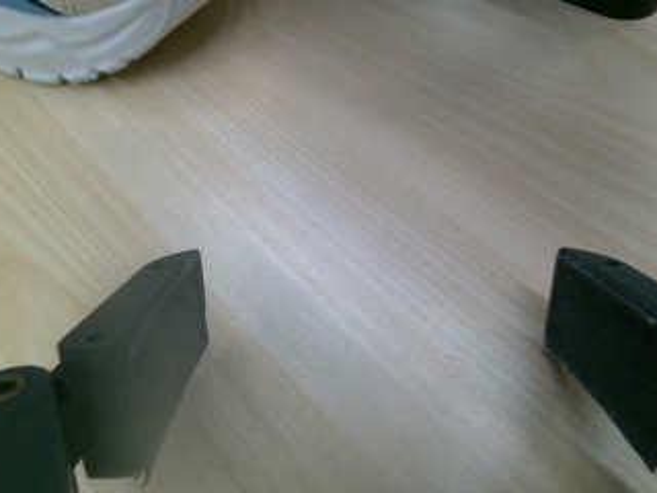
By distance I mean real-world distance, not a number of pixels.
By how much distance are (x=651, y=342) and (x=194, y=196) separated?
11.4 centimetres

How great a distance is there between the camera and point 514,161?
12.6 cm

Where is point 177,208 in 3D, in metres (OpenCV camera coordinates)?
(-0.044, -0.011, 0.130)

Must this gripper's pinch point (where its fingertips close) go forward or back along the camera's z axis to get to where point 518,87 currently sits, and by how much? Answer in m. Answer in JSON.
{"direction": "forward", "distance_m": 0.027}

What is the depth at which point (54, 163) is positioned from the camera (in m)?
0.144

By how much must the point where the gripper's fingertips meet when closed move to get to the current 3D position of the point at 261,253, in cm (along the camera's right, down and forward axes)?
(-2.9, -0.4, 0.8)

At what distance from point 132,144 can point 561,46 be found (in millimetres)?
145

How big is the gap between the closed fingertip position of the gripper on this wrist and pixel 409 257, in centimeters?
1.1

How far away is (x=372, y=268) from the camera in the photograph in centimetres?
11.5

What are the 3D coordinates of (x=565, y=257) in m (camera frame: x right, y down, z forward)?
(0.044, 0.002, 0.082)

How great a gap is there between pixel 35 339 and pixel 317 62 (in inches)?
4.70

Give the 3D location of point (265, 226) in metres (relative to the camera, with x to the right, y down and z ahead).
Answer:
(-0.017, -0.005, 0.124)

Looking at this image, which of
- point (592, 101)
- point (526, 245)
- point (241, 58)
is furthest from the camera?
point (241, 58)

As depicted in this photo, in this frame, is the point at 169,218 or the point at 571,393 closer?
the point at 571,393

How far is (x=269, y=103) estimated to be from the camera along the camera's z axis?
0.483ft

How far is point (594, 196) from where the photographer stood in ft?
0.387

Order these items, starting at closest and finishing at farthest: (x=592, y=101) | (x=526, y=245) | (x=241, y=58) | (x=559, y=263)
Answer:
1. (x=559, y=263)
2. (x=526, y=245)
3. (x=592, y=101)
4. (x=241, y=58)

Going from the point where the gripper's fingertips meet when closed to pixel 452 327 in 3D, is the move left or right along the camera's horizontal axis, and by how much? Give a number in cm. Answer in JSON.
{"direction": "right", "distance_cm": 1.9}

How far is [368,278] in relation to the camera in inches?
4.48

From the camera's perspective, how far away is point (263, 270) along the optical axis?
11.8 centimetres

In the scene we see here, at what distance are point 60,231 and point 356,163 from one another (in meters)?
0.088

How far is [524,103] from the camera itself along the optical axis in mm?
136

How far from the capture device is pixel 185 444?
9.9cm

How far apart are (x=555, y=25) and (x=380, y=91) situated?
67 mm

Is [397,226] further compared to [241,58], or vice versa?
[241,58]

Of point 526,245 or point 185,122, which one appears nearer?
point 526,245

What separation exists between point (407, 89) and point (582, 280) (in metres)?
0.090
